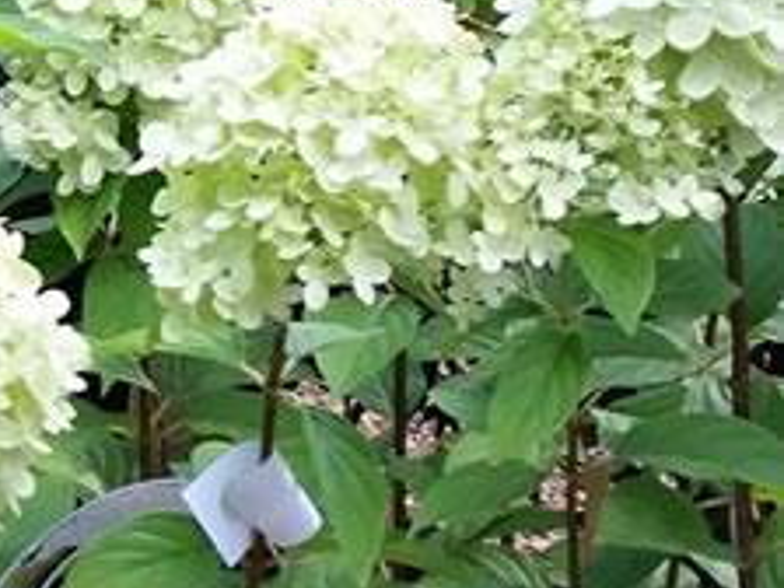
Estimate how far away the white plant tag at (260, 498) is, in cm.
131.7
